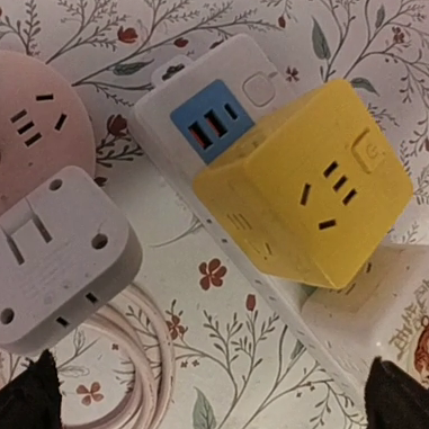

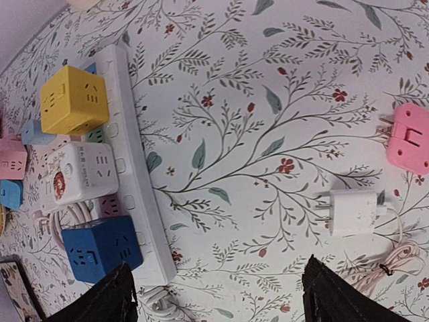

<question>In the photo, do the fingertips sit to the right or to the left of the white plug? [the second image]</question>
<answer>left</answer>
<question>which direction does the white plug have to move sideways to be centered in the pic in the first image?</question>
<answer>right</answer>
